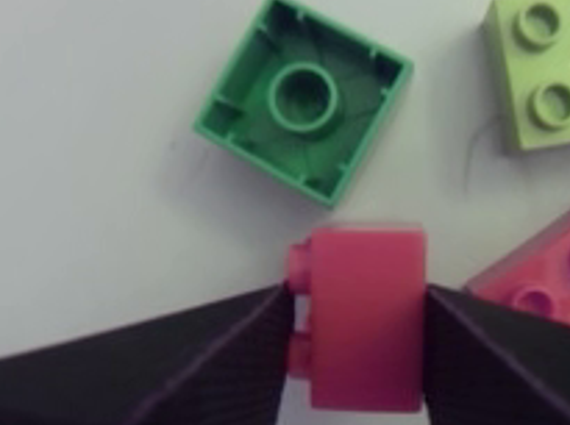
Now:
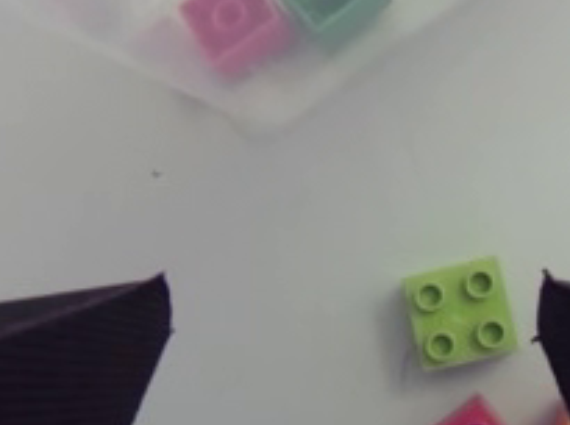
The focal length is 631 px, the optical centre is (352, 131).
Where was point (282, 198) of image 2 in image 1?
out of view
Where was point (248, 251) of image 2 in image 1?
out of view
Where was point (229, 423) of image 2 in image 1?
[184, 236]
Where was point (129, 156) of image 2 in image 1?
out of view
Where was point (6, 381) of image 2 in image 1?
on the gripper
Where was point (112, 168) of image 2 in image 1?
out of view
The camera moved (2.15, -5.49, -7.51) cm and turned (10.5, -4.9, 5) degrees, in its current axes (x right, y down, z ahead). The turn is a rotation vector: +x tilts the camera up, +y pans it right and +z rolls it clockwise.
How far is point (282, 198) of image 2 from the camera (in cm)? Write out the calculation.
Match in image 1: out of view, so can't triangulate
Estimated depth ≈ 22.9 cm
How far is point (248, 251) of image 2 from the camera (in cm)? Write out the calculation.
Match in image 1: out of view, so can't triangulate
Estimated depth ≈ 22.6 cm
